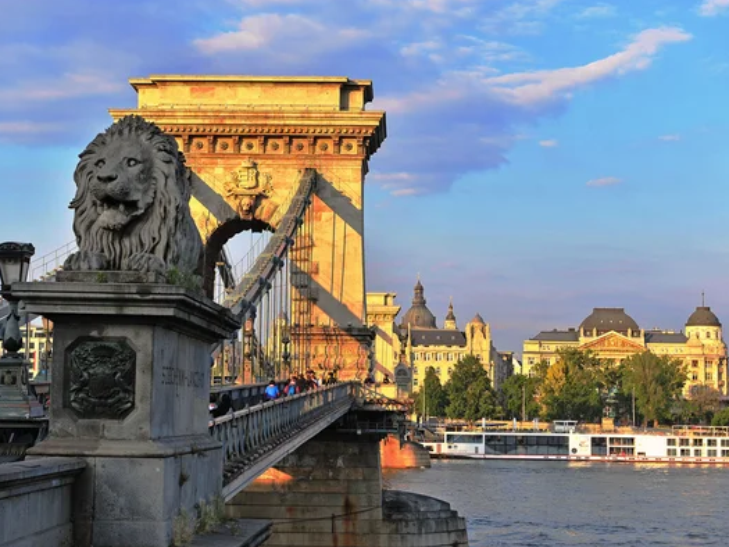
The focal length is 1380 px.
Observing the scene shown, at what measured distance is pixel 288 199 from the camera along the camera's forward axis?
4127 cm

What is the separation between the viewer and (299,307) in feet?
137

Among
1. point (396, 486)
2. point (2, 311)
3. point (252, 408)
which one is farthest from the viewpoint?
point (396, 486)

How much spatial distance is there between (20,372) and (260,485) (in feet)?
67.6

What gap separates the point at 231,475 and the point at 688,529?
42.3m

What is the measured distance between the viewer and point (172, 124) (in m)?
41.4

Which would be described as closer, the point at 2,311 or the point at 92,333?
the point at 92,333

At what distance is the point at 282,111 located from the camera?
41.4 m

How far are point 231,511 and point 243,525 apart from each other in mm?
22696

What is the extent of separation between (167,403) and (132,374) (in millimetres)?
408

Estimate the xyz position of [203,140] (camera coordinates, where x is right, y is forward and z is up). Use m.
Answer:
(-4.87, 41.73, 4.01)

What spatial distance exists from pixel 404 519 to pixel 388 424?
8.32 ft

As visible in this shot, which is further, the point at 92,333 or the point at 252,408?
the point at 252,408

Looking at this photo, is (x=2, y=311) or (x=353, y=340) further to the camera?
(x=353, y=340)

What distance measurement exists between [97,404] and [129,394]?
21 cm

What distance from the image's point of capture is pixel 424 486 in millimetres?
71520

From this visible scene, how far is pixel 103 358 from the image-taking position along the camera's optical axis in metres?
8.56

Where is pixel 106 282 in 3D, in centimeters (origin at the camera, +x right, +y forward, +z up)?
(-159, 852, -6)

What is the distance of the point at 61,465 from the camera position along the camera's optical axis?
7880 millimetres

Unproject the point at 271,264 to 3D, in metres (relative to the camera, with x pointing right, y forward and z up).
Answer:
(-2.18, 32.37, 0.21)

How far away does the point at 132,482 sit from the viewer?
27.3 feet

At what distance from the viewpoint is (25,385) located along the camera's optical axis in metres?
15.9

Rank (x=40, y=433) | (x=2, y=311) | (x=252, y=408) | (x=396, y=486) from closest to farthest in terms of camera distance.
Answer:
(x=40, y=433), (x=252, y=408), (x=2, y=311), (x=396, y=486)
